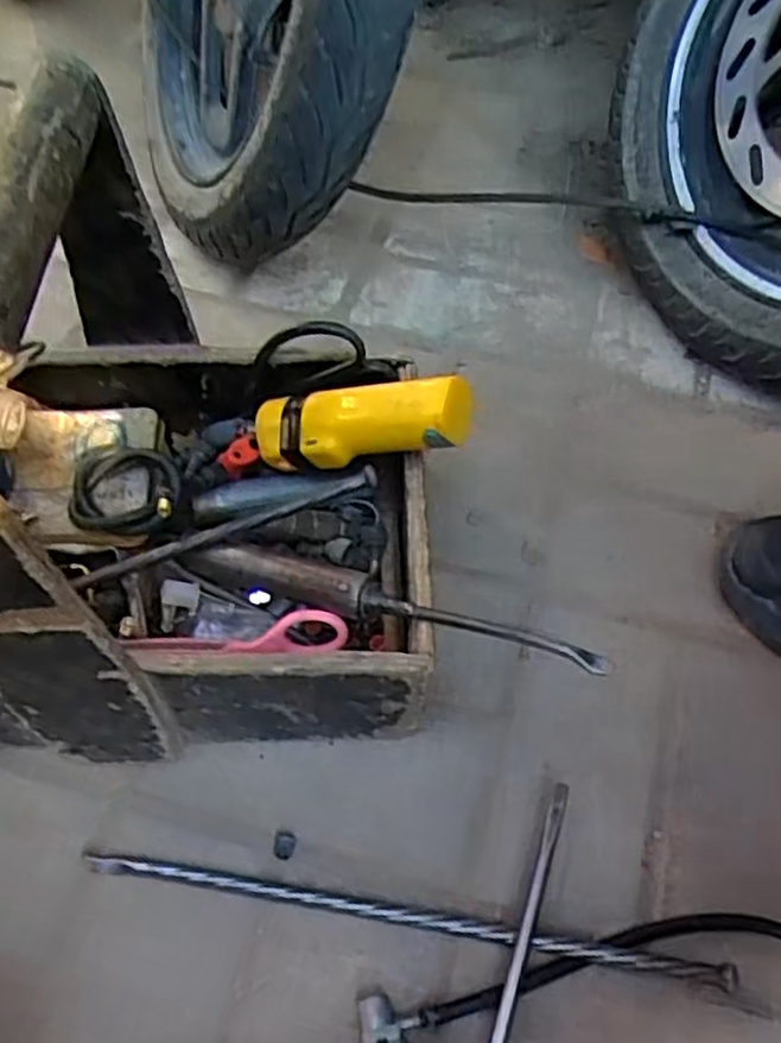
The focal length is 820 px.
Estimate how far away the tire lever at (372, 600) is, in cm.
43.9
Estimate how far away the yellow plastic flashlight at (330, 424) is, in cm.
49.4
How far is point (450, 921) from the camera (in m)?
0.429
